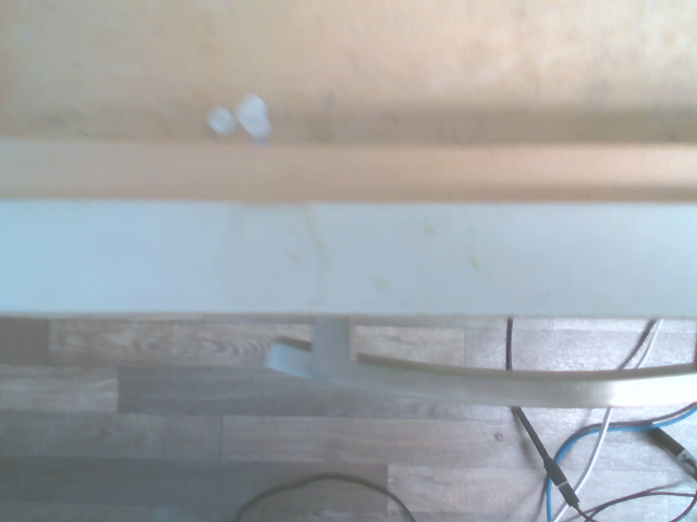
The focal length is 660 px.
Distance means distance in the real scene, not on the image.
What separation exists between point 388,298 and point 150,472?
0.95m

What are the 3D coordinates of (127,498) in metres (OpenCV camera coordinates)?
(-0.321, 0.344, 0.970)

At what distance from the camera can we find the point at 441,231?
0.11 metres

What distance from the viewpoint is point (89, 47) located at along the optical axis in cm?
21.4

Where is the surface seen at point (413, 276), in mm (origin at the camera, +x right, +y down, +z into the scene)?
(11, 2, 110)

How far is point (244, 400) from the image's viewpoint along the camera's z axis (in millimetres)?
959

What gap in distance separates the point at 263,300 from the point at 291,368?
0.197ft

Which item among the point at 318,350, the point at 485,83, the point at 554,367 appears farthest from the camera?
the point at 554,367

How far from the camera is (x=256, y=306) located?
4.34 inches

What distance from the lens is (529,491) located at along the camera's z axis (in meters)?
0.95

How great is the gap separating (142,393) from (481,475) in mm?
505

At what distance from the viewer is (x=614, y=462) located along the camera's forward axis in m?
0.95

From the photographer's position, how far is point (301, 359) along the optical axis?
16.6 centimetres

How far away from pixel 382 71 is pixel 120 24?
85 mm

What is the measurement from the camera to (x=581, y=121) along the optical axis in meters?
0.21

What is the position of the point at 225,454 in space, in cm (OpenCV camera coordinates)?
(-17.8, 27.8, 96.3)

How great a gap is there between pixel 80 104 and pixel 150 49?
29 mm

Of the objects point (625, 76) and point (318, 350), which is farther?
point (625, 76)

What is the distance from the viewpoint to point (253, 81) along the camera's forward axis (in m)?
0.21

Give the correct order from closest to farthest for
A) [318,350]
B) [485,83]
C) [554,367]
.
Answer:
[318,350] < [485,83] < [554,367]

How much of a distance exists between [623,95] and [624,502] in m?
0.90

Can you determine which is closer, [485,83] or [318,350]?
[318,350]
